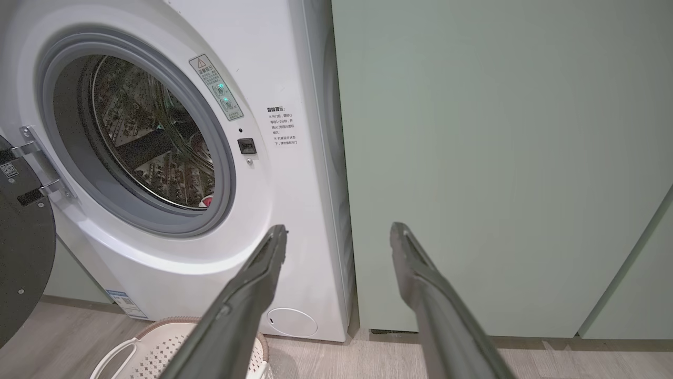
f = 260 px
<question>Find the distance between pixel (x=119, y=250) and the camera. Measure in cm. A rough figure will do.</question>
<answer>Roughly 52 cm from the viewpoint.</answer>
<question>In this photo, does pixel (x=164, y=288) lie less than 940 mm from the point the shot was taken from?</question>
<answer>yes</answer>
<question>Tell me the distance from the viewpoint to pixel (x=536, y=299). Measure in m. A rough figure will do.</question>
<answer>0.43 m or so.</answer>
